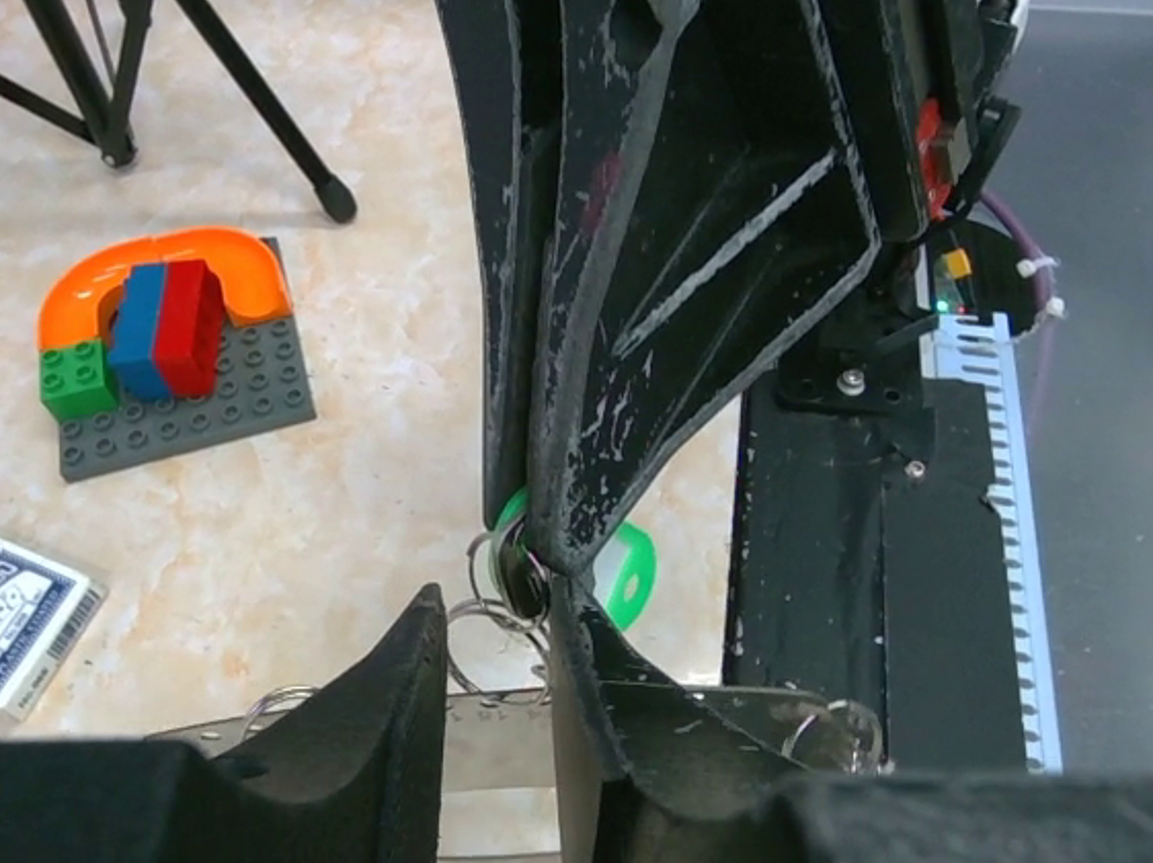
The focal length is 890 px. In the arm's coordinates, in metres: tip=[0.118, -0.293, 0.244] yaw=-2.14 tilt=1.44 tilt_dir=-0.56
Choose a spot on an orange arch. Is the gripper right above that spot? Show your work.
Orange arch: at (81, 304)
Spot straight below the gripper: (549, 852)
Gap right in the image ≈ -0.235 m
Gap up in the image ≈ 0.264 m
Image right, in the arm's axes = (cos(yaw), sin(yaw)) = (cos(-2.14), sin(-2.14)) = (-0.539, -0.842)
Image up, in the arm's axes = (-sin(yaw), cos(yaw)) = (0.842, -0.539)
Move = gap right × image right + gap up × image up = -0.235 × (-0.539, -0.842) + 0.264 × (0.842, -0.539) = (0.349, 0.056) m
Goal = tip + move = (0.118, -0.293) + (0.349, 0.056) = (0.467, -0.237) m
Distance to move = √(0.349² + 0.056²) = 0.353 m
Lined up (within 0.02 m)? 0.353 ≥ 0.02, so no
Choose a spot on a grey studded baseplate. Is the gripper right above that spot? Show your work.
Grey studded baseplate: at (140, 433)
Spot straight below the gripper: (549, 852)
Gap right in the image ≈ -0.197 m
Gap up in the image ≈ 0.195 m
Image right, in the arm's axes = (cos(yaw), sin(yaw)) = (cos(-2.14), sin(-2.14)) = (-0.539, -0.842)
Image up, in the arm's axes = (-sin(yaw), cos(yaw)) = (0.842, -0.539)
Move = gap right × image right + gap up × image up = -0.197 × (-0.539, -0.842) + 0.195 × (0.842, -0.539) = (0.270, 0.061) m
Goal = tip + move = (0.118, -0.293) + (0.270, 0.061) = (0.388, -0.232) m
Distance to move = √(0.270² + 0.061²) = 0.277 m
Lined up (within 0.02 m)? 0.277 ≥ 0.02, so no
